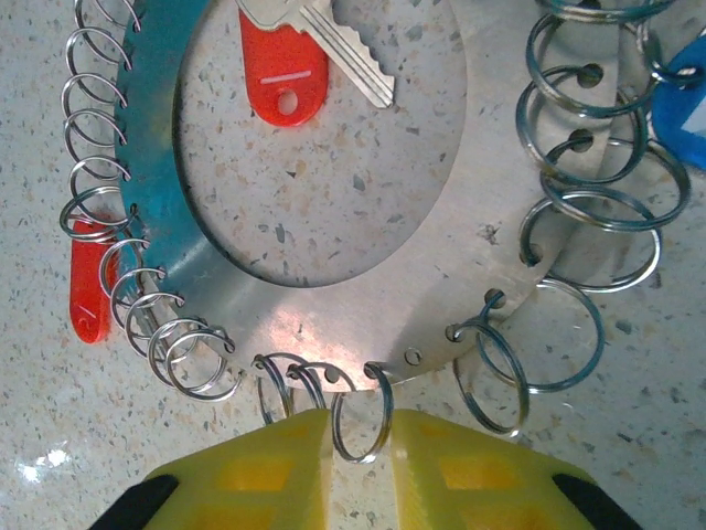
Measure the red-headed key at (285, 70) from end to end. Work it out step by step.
Real size ≈ 2.4 cm
Opposite edges: (282, 26), (291, 126)
Apparent size = sqrt((291 - 282)^2 + (126 - 26)^2) = 100 px
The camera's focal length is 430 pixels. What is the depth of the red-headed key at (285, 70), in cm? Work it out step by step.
Distance from the camera = focal length * real size / apparent size = 430 * 2.4 / 100 = 10.3 cm
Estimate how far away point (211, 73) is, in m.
0.123
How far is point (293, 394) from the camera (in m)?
0.119
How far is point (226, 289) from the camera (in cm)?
12.6
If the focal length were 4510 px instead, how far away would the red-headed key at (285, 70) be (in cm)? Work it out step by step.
Distance from the camera = focal length * real size / apparent size = 4510 * 2.4 / 100 = 108.2 cm
